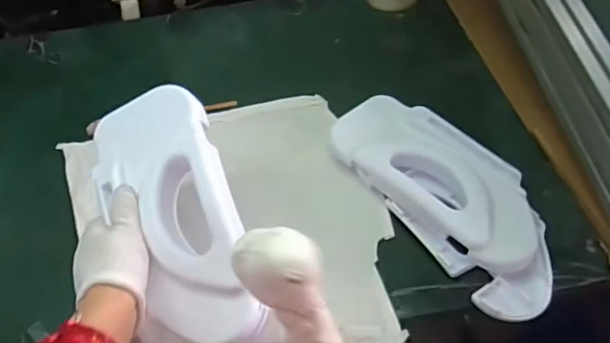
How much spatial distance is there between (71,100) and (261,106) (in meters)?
0.312

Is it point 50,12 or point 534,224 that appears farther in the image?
point 50,12

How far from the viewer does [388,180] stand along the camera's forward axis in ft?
1.883

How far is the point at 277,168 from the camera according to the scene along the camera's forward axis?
630 millimetres

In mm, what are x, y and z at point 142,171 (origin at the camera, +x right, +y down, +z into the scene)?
(-157, 0, 484)

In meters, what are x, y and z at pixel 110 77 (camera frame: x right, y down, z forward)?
(-0.307, -0.149, 0.784)

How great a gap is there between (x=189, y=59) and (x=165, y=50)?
1.74 inches

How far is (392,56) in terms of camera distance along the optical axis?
2.451ft

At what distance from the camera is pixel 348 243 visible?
55.7cm

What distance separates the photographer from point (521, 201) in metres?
0.532

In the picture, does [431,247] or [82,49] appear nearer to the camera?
[431,247]

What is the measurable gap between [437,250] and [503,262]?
6.3cm

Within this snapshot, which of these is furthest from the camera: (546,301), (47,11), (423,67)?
(47,11)

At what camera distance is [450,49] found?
2.396ft

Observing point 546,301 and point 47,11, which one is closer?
point 546,301

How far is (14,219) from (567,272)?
678mm

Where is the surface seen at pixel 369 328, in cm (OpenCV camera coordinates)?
(6.2, 15.2, 49.4)

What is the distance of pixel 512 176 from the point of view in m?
0.560

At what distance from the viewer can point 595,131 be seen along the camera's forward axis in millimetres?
543

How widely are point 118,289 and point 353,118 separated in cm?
34.2

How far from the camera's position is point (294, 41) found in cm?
77.9

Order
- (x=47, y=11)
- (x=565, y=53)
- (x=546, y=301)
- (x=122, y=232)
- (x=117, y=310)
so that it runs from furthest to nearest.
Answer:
(x=47, y=11) → (x=565, y=53) → (x=546, y=301) → (x=122, y=232) → (x=117, y=310)

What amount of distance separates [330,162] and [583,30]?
0.320 m
